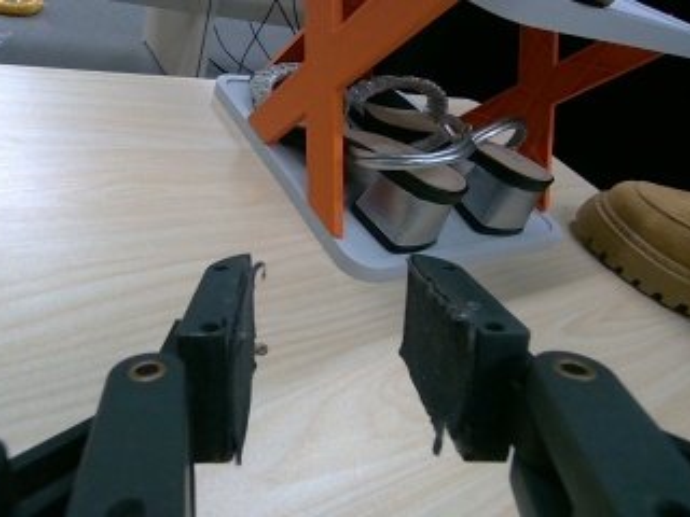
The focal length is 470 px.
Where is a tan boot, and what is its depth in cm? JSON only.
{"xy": [665, 233], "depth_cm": 36.9}
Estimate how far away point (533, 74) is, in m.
0.421
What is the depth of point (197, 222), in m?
0.287
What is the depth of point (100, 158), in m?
0.306
